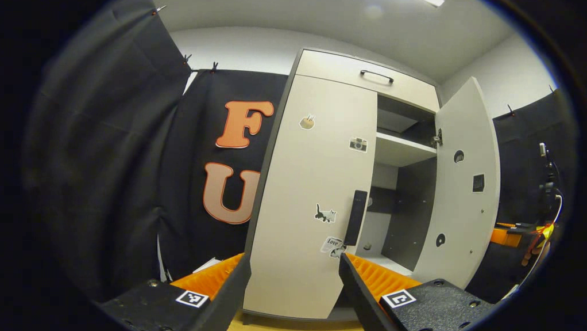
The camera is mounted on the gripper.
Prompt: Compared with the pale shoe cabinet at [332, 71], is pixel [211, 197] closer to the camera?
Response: no

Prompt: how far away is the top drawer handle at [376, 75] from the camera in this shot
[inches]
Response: roughly 19.6 in

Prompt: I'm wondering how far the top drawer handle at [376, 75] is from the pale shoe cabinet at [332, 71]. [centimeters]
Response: roughly 15.3 cm

